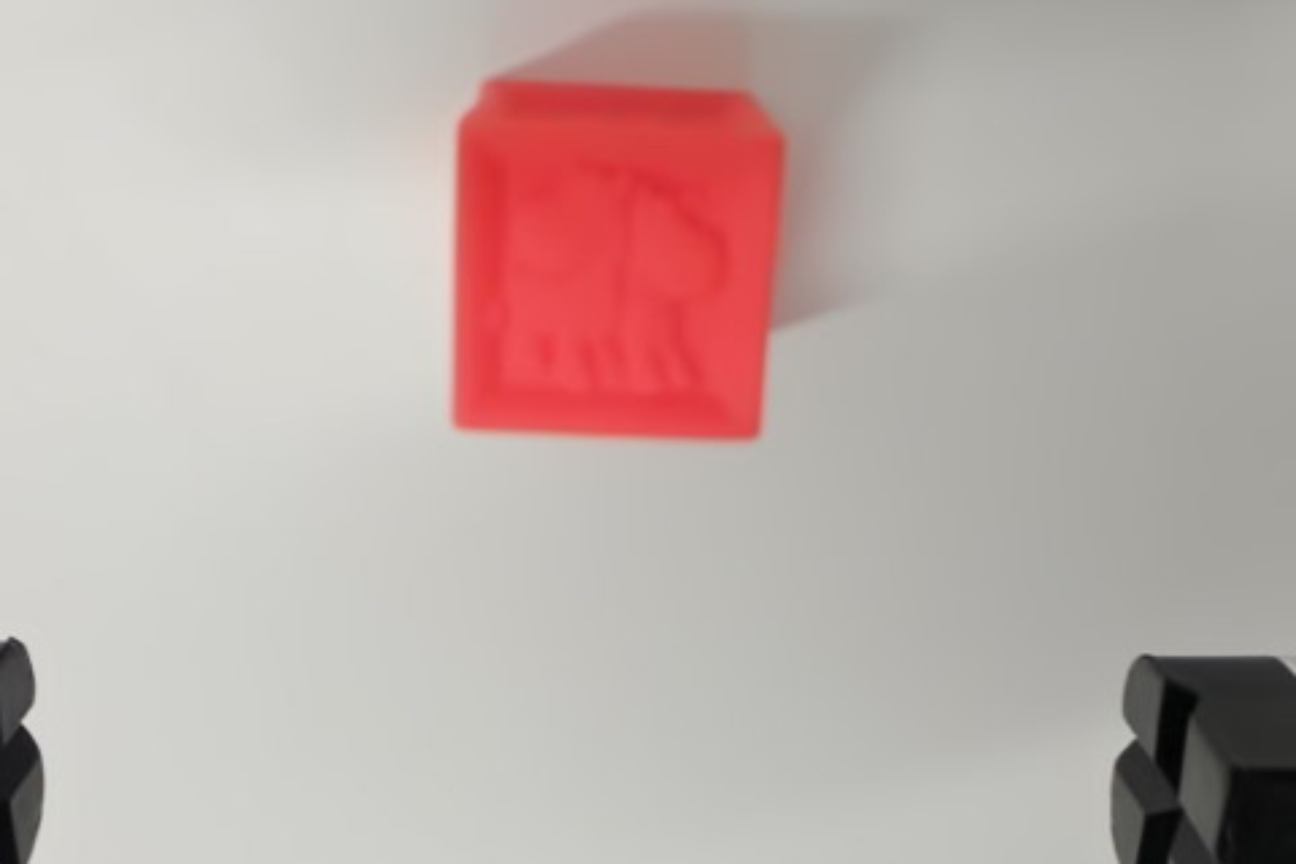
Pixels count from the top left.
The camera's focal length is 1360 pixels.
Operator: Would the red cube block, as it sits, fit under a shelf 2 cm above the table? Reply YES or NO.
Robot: NO
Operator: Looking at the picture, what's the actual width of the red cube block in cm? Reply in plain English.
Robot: Somewhere near 5 cm.
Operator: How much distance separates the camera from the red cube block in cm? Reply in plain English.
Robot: The camera is 23 cm from the red cube block.
